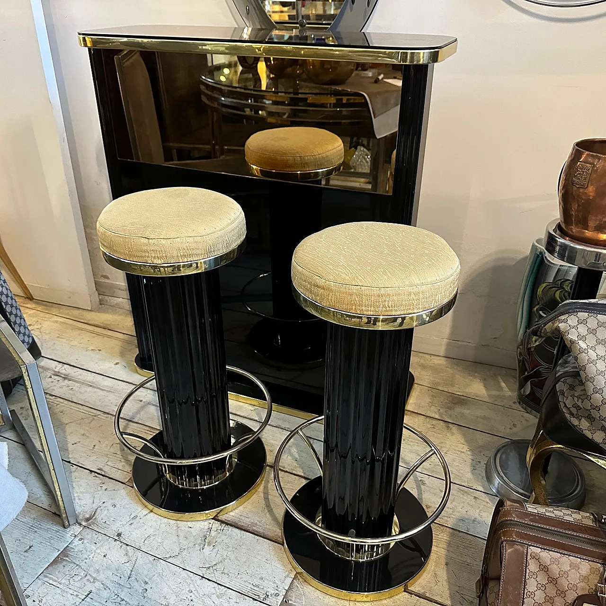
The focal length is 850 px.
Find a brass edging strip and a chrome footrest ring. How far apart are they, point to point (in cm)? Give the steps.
Brass edging strip: at (272, 49), depth: about 247.5 cm
Chrome footrest ring: at (400, 486), depth: about 250.8 cm
Offset in the image plane: about 134.0 cm
Depth offset = 250.8 - 247.5 = 3.3 cm
Distance = sqrt(offset in the image plane^2 + depth offset^2) = sqrt(134.0^2 + 3.3^2) = 134.0 cm
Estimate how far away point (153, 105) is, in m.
2.808
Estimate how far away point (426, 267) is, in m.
2.063
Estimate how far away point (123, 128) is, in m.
2.891
